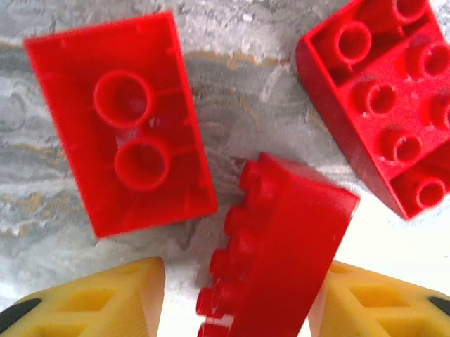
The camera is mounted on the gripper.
Q1. how should u move the fingers to reach the red rectangular plastic brick seen at (288, 227) (side, height, depth)
A1. Right 0.013 m, up 0.030 m and back 0.015 m

Q2. What's the left/right, up/down, in/out move that gets the jaws onto the red lego seen at (113, 78)?
A2. Left 0.029 m, up 0.063 m and back 0.001 m

